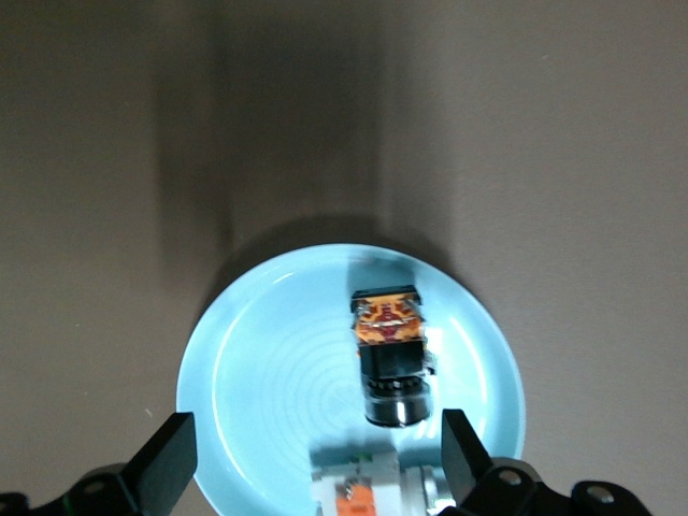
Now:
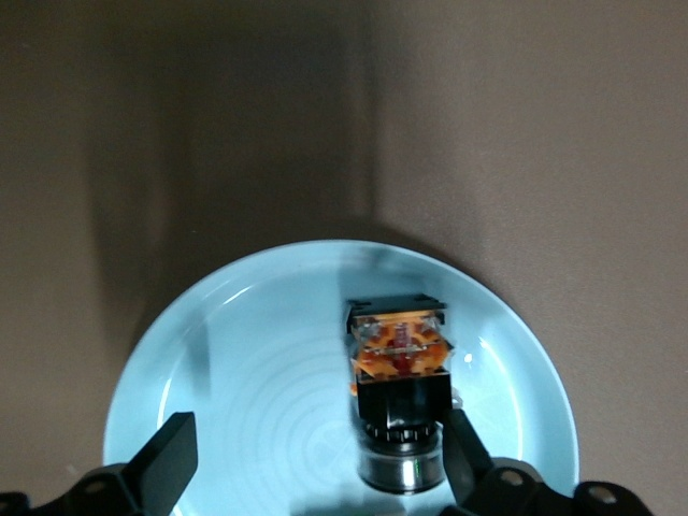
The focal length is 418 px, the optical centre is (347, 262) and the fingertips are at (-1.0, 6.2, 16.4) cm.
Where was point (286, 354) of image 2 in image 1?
[308, 329]
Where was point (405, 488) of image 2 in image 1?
[398, 422]
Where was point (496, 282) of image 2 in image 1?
[465, 275]
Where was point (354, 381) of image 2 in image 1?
[357, 348]
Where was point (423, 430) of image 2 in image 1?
[407, 382]
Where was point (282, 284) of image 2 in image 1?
[304, 276]
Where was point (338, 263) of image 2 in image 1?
[344, 261]
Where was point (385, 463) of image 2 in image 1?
[382, 405]
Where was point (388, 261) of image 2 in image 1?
[381, 260]
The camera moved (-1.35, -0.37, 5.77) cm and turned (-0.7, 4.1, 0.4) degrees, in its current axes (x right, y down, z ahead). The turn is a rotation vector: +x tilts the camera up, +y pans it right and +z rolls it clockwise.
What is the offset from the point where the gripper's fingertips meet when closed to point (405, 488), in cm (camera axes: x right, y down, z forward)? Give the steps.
Match in image 1: (398, 422)
Lens distortion: small
With the camera's turn undone = (398, 422) rotated by (0.7, -4.1, -0.4) degrees = (369, 415)
Disparity in y = 415 - 488 = -73 px
Pixels from centre = 415 - 262 = 153 px
Depth = (focal length * move down - pixels from centre * move ahead) / disparity = (418 * (-0.37) - 153 * 5.77) / (-73) = (-154.66 - 882.81) / (-73) = -1037.47 / (-73) = 14.2 cm
Right of the camera = (x - centre x) * depth / focal length = (405 - 347) * 14.2 / 418 = 2.0 cm
Down from the camera = (y - centre y) * depth / focal length = (488 - 262) * 14.2 / 418 = 7.7 cm
Offset = (right, down, depth) - fingertips = (2.0, 7.7, 14.2) - (-1.0, 6.2, 16.4) = (3.0, 1.5, -2.2) cm
Would closing now pinch that exact spot? maybe
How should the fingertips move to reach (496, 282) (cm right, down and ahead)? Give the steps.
Match in image 1: (465, 275)
Lens distortion: small
With the camera's turn undone = (465, 275) rotated by (0.7, -4.1, -0.4) degrees = (433, 269)
Disparity in x = 433 - 496 = -63 px
Pixels from centre = 433 - 347 = 86 px
Depth = (focal length * move right - pixels from centre * move ahead) / disparity = (418 * (-1.35) - 86 * 5.77) / (-63) = (-564.3 - 496.22) / (-63) = -1060.52 / (-63) = 16.8 cm
Right of the camera = (x - centre x) * depth / focal length = (496 - 347) * 16.8 / 418 = 6.0 cm
Down from the camera = (y - centre y) * depth / focal length = (282 - 262) * 16.8 / 418 = 0.8 cm
Offset = (right, down, depth) - fingertips = (6.0, 0.8, 16.8) - (-1.0, 6.2, 16.4) = (7.0, -5.4, 0.4) cm
Would closing now pinch that exact spot? no
